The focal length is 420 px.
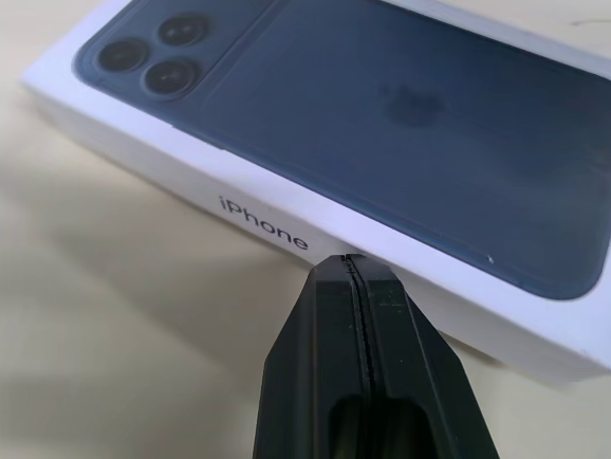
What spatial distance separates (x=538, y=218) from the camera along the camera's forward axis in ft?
0.310

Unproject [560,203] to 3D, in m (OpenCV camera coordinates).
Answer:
(0.060, -0.006, 0.097)

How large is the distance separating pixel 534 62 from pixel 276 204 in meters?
0.087

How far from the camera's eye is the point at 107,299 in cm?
11.1

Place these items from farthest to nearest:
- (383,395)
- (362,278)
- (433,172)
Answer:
(433,172) → (362,278) → (383,395)

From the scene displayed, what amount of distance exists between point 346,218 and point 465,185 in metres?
0.030

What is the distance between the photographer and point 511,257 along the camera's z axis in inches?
3.53

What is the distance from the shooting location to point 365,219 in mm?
94

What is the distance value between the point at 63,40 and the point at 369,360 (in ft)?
0.404

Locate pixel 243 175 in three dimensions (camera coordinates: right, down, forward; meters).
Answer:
(-0.014, -0.013, 0.098)

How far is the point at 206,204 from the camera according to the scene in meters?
0.111

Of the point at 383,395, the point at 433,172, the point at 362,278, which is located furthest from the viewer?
the point at 433,172

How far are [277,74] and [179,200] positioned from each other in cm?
4.7

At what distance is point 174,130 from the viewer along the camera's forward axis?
0.104 m

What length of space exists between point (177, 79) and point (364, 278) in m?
0.075

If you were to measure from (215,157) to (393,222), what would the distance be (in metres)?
0.045

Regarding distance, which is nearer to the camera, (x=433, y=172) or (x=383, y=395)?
(x=383, y=395)

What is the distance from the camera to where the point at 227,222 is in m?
0.124

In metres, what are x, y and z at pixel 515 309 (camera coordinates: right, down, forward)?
(0.043, 0.016, 0.085)

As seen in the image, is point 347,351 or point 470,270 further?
point 470,270

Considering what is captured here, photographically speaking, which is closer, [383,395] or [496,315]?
[383,395]

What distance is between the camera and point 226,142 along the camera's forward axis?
0.103 m

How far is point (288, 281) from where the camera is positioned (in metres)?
0.117
